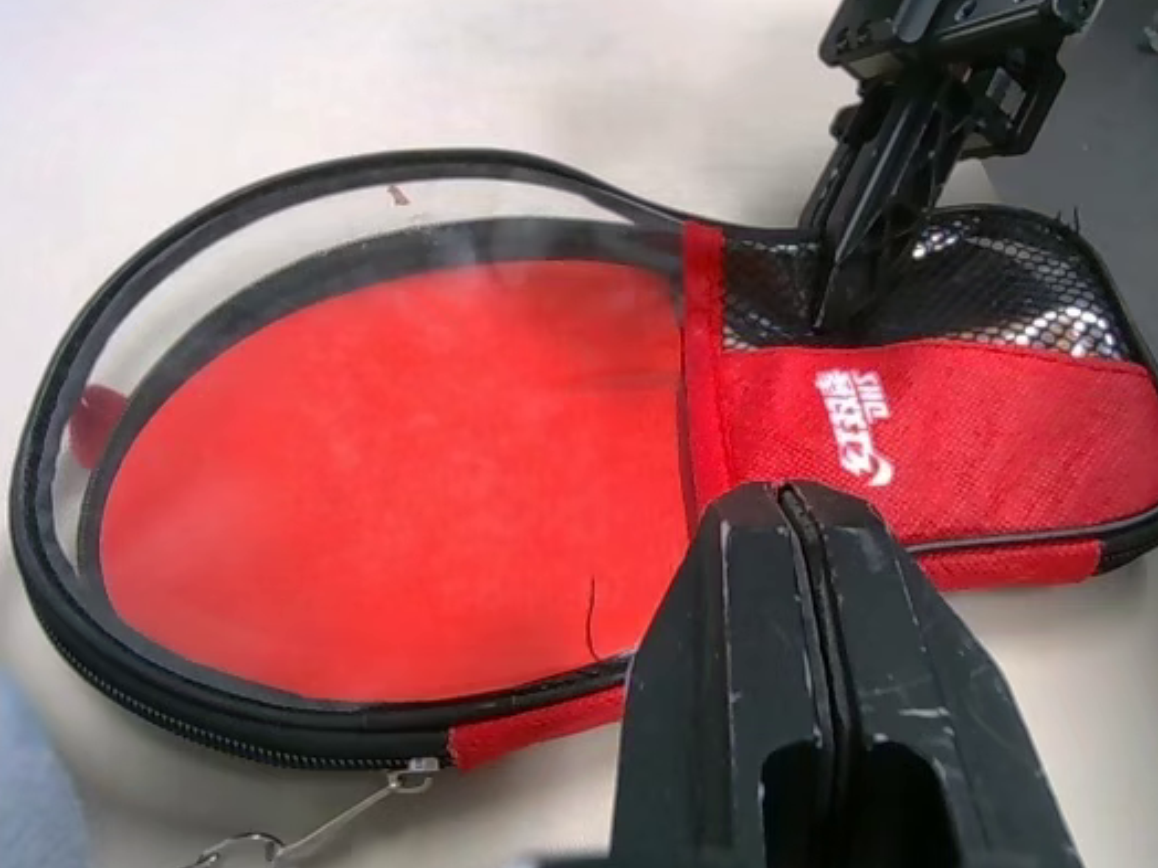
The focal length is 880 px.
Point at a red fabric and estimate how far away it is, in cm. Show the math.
Pixel: (407, 498)
Edge pixels: (112, 492), (679, 476)
Span in pixels = √((679 - 112)² + (492 - 476)²) = 567 px
Real span ≈ 13.0 cm
Distance from the camera = focal length · real span / span in pixels = 880 · 13.0 / 567 = 20.2 cm
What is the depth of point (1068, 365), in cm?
23.0
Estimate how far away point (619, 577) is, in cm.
19.6
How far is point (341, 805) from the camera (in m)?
0.178
